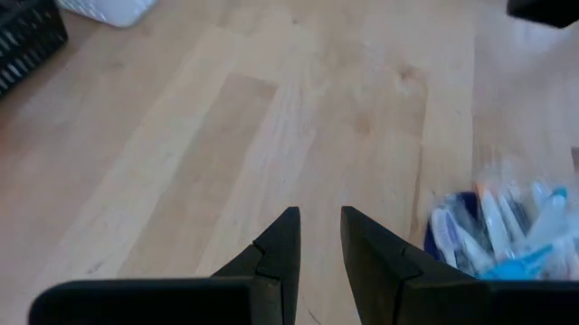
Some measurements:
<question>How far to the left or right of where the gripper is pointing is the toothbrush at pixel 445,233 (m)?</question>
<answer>0.103 right</answer>
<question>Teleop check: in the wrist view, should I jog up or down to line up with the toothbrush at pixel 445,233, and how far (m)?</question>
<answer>0.065 down</answer>
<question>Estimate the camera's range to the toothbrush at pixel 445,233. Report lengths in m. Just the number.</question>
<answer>0.214</answer>
